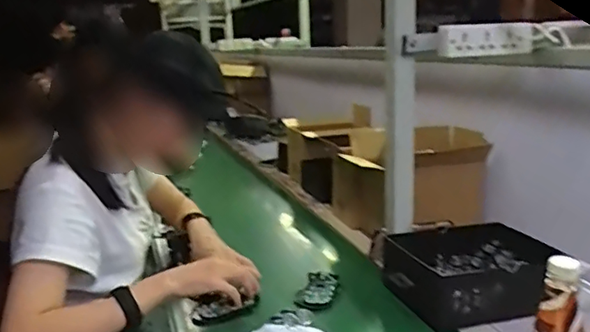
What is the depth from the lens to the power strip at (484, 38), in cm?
91.1
